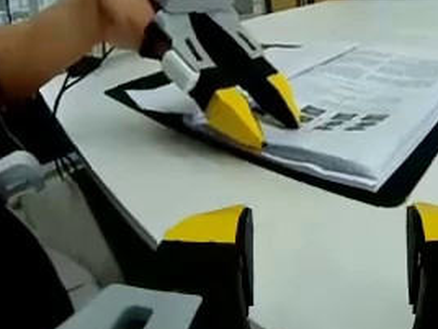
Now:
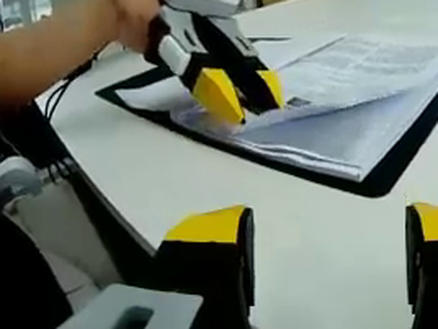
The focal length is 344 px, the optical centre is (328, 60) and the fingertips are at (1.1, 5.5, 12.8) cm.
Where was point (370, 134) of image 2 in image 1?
[384, 145]
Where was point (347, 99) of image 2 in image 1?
[360, 109]
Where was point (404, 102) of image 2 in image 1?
[417, 114]
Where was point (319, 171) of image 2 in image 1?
[333, 180]
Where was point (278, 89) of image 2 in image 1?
[291, 96]
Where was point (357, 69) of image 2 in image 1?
[370, 80]
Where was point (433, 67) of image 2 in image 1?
out of view
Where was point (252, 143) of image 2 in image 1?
[265, 149]
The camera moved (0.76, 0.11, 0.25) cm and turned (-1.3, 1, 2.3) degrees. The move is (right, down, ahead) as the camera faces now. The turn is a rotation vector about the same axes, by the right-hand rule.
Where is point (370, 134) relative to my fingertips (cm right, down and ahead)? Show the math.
Same point in image 1: (384, 145)
Lens distortion: small
Without the rotation = (384, 145) rotated by (1.3, -1, -2.3) degrees = (381, 134)
Parallax in x = 381 - 370 = 11 px
Pixels from centre = 381 - 328 = 53 px
Depth = (focal length * move right - pixels from centre * move ahead) / parallax = (344 * 0.76 - 53 * 0.25) / 11 = (261.44 - 13.25) / 11 = 248.19 / 11 = 22.6 cm
Right of the camera ~ 2.8 cm
Down from the camera ~ 5.0 cm
Offset = (right, down, depth) - fingertips = (2.8, 5.0, 22.6) - (1.1, 5.5, 12.8) = (1.7, -0.5, 9.8) cm
Would the fingertips close on that exact spot? no
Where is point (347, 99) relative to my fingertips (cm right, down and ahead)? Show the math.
Same point in image 1: (360, 109)
Lens distortion: small
Without the rotation = (360, 109) rotated by (1.3, -1, -2.3) degrees = (356, 100)
Parallax in x = 356 - 347 = 9 px, too small to triangulate
Depth by eye ~ 29.2 cm
Right of the camera = (x - centre x) * depth / focal length = (347 - 328) * 29.2 / 344 = 1.6 cm
Down from the camera = (y - centre y) * depth / focal length = (99 - 60) * 29.2 / 344 = 3.3 cm
Offset = (right, down, depth) - fingertips = (1.6, 3.3, 29.2) - (1.1, 5.5, 12.8) = (0.5, -2.2, 16.4) cm
Would the fingertips close on that exact spot? no
